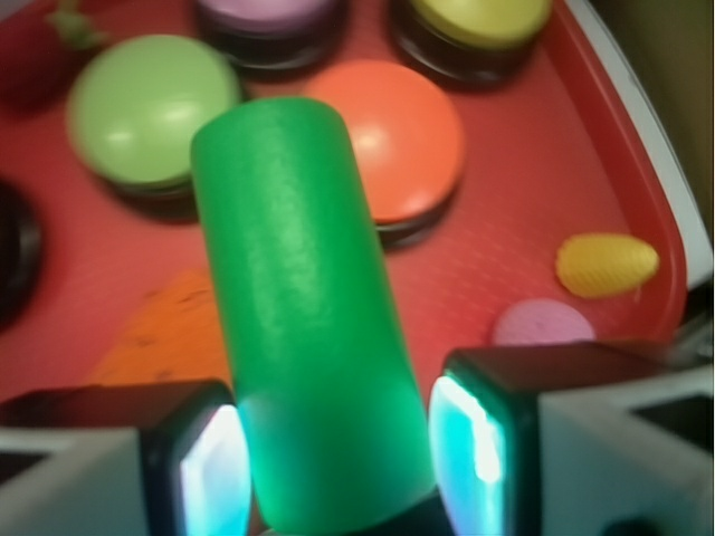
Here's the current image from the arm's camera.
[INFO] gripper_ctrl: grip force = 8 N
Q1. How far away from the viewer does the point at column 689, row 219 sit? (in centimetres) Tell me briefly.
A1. Estimated at 20.8 centimetres.

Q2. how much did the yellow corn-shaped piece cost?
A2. Can't tell from the photo.

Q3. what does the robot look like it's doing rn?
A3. It seems to be picking up or holding an object over a tray of small items.

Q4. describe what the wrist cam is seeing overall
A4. A gripper is at the bottom of the frame with a green cylinder-like object between its jaws. Behind it is a red tray holding round, button-like pieces with dark bases in green, orange, purple and yellow. There's also a small yellow corn-shaped piece and a flat pink disc near the right side.

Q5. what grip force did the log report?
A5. The log reported a grip force of 8 N.

